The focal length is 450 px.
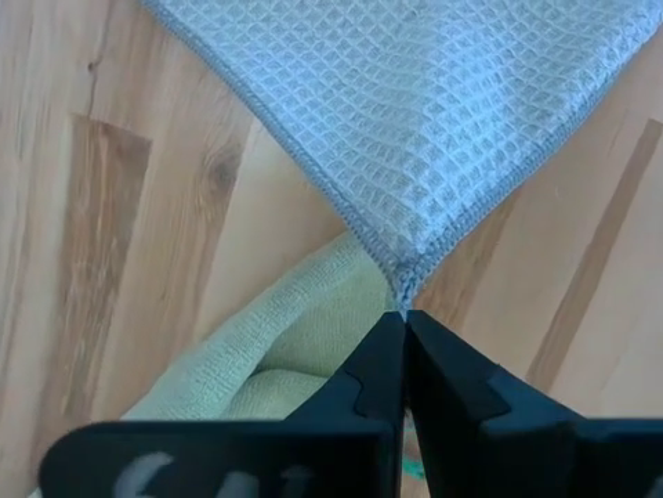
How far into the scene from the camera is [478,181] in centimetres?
12.1

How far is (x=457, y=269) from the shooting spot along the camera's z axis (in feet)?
0.739

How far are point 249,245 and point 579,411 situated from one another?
20.2 cm

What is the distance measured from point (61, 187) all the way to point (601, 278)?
278mm

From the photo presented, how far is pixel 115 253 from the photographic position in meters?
0.238

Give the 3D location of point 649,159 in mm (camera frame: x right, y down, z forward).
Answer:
(154, -43, 205)

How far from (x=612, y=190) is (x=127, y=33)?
0.242m

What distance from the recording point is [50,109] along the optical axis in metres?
0.223

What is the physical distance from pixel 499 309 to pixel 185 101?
0.187 m

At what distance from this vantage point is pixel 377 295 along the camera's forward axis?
8.51 inches

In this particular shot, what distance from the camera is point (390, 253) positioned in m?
0.111

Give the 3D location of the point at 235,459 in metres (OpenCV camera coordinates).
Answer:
(-0.008, 0.017, 0.036)

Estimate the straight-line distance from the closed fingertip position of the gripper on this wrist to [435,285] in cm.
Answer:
12.5

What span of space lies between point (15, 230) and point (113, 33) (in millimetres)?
112

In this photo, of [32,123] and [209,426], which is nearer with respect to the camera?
[209,426]

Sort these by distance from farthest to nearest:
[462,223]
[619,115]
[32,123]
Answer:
[32,123] > [619,115] > [462,223]

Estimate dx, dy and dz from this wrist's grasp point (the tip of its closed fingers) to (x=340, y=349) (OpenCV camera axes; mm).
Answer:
(-12, 31, 121)

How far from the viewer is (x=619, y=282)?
22.0cm

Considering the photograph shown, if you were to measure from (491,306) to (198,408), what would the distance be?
14.9 centimetres

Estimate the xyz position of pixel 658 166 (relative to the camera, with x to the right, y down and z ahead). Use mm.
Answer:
(159, -40, 206)

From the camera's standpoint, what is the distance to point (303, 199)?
0.734ft

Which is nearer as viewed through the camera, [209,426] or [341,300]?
[209,426]

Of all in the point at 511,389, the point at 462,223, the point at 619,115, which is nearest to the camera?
the point at 511,389

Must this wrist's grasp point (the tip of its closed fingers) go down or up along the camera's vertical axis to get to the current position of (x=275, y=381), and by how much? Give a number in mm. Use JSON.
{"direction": "down", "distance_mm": 46}

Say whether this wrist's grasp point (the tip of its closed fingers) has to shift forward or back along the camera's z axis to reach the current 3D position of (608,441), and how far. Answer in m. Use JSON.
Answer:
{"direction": "back", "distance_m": 0.075}

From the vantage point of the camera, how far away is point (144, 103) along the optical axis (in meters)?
0.219
